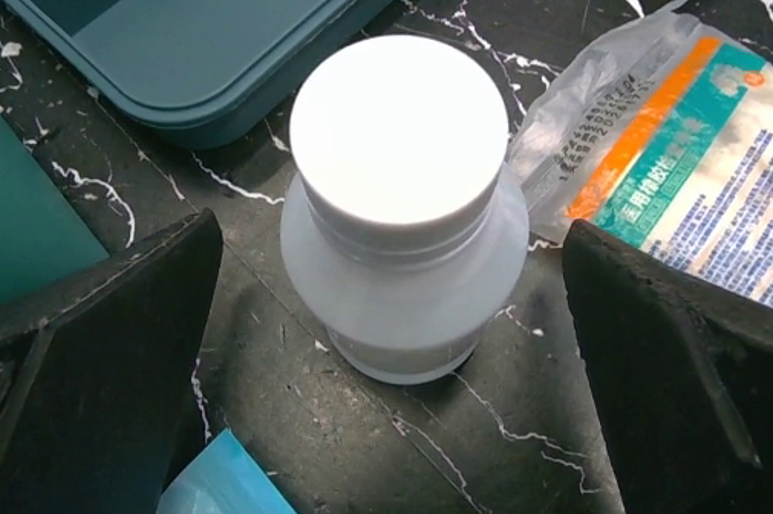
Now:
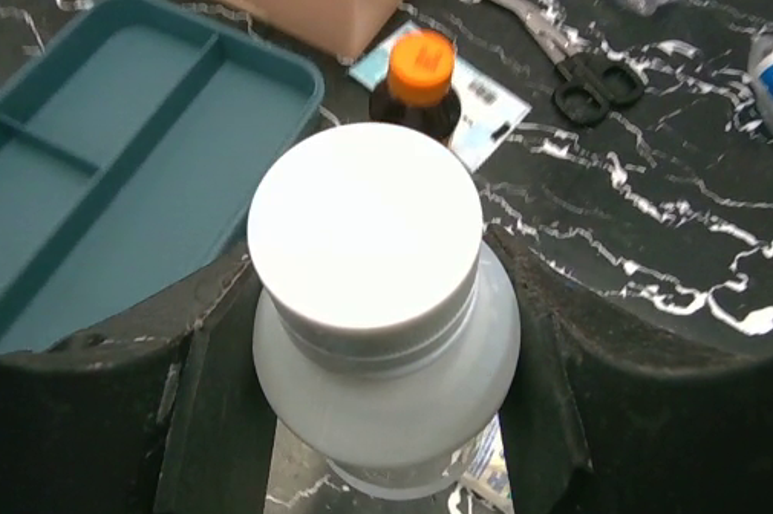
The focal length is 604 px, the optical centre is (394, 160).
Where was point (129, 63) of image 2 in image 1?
out of view
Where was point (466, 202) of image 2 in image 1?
moved
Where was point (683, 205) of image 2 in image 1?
out of view
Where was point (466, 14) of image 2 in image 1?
out of view
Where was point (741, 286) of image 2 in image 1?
out of view
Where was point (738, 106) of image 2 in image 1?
out of view
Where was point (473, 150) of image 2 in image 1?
out of view
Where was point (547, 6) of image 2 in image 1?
out of view
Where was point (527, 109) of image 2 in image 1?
out of view
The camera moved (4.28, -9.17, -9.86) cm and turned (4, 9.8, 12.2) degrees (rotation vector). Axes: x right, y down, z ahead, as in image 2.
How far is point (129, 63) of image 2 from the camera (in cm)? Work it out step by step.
Same point in image 1: out of view, so can't triangulate
Depth ≈ 36.9 cm
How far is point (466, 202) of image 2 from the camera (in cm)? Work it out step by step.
Same point in image 1: it moved, so can't triangulate
Depth ≈ 7.4 cm
